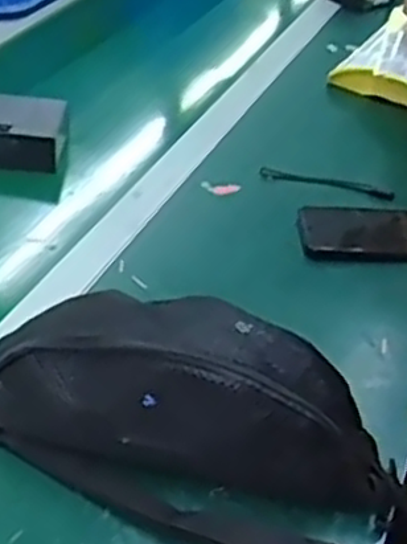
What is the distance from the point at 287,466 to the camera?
55.1 centimetres

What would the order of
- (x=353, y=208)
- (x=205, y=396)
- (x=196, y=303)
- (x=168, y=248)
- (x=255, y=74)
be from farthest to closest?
(x=255, y=74), (x=353, y=208), (x=168, y=248), (x=196, y=303), (x=205, y=396)

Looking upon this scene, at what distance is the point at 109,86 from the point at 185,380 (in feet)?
3.421

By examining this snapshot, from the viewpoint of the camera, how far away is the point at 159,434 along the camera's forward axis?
1.843 feet

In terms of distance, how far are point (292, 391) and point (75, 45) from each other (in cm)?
101.6

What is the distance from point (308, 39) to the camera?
117.2 cm

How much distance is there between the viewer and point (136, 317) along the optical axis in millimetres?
572

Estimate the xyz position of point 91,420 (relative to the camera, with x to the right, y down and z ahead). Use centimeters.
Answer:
(-7.4, 9.8, 56.8)

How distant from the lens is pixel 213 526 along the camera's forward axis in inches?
20.69

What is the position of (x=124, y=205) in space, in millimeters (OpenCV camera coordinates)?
(-77, -64, 868)

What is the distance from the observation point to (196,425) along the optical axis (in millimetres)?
553

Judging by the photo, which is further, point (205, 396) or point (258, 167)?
point (258, 167)

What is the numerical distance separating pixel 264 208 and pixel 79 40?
26.92 inches

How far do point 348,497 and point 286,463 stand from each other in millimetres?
47

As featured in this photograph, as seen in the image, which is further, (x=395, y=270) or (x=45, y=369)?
(x=395, y=270)

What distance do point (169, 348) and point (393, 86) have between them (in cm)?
62.7

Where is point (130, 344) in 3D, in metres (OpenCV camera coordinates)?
(-0.046, 0.046, 0.542)

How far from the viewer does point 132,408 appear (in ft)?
1.835

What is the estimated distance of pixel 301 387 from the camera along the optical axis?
548 millimetres

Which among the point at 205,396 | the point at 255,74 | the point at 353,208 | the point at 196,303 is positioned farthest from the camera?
the point at 255,74

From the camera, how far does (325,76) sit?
3.609ft

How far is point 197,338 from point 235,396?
0.046m
